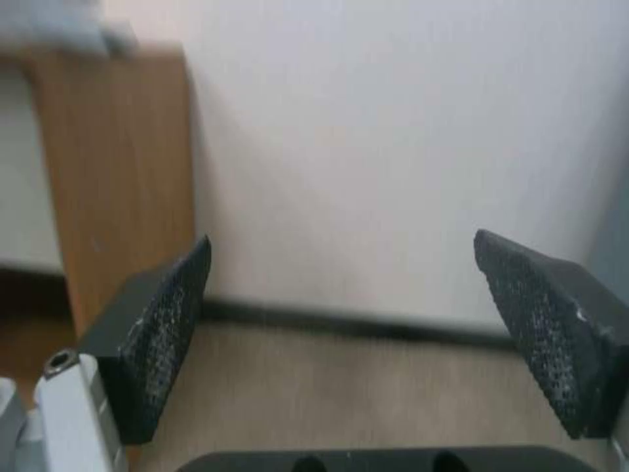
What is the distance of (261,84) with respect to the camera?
0.576m

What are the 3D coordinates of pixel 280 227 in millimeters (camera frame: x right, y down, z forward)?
(-72, -11, 657)

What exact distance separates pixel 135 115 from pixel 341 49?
0.335 m

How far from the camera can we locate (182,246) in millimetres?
609

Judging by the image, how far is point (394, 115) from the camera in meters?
0.577

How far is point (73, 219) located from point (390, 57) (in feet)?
1.611

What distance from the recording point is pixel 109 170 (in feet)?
1.237

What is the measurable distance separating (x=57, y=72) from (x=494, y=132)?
63.7 cm

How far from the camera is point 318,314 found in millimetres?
717

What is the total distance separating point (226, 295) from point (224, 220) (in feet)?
0.443

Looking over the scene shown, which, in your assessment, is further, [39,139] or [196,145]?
[196,145]

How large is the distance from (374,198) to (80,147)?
1.556ft

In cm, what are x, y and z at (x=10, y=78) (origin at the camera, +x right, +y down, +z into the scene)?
(-27.6, -10.6, 28.4)

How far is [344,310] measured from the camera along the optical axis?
71.4 cm

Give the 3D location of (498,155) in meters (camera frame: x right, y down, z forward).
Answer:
(0.345, -0.112, 0.592)

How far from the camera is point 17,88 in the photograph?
28.7cm

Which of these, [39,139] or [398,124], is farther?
[398,124]

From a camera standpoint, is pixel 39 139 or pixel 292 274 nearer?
pixel 39 139

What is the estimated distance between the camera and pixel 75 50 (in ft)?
1.017

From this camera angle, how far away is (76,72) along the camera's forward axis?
314mm

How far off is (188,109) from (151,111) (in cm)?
12.8
